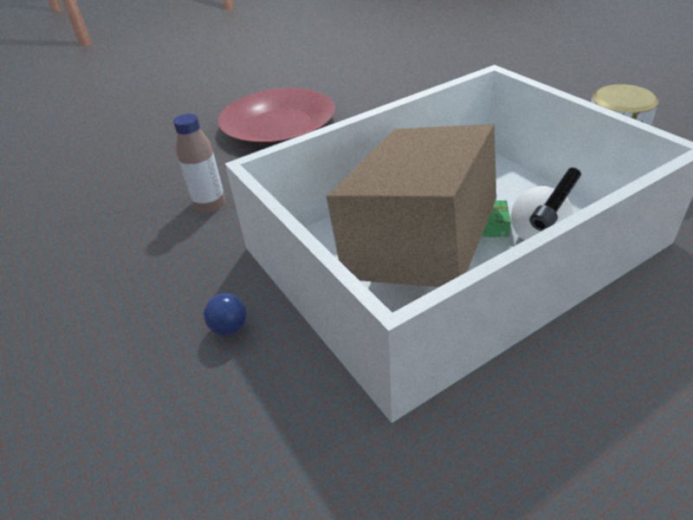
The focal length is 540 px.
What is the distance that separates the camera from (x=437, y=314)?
16.32 inches

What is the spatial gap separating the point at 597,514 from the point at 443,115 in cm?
49.7

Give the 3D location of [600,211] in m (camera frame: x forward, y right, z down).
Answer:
(0.476, 0.225, -0.043)

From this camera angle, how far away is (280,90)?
962mm

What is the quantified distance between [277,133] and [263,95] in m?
0.119

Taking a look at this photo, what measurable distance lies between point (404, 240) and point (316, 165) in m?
0.203

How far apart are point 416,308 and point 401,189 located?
0.402 ft

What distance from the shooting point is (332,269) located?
17.48 inches

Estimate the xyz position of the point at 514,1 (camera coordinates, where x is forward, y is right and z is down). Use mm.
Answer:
(1320, 413, -634)

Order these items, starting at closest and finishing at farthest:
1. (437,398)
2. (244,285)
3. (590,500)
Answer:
(590,500), (437,398), (244,285)

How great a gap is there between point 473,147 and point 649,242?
21.9cm

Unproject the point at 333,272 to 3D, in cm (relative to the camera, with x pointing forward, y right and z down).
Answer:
(44.1, -1.1, 1.0)

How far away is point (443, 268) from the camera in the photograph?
0.484 metres

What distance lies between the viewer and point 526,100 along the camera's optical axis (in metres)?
0.698

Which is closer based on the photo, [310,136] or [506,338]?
[506,338]

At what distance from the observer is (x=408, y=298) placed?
1.889 feet

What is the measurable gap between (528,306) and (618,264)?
13.9 centimetres

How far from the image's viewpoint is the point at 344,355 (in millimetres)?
504

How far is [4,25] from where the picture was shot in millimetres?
1484

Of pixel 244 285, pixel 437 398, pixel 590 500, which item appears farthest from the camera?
pixel 244 285

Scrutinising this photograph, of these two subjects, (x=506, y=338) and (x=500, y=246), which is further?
(x=500, y=246)

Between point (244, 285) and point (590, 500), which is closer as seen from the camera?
point (590, 500)

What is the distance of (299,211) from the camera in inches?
26.19
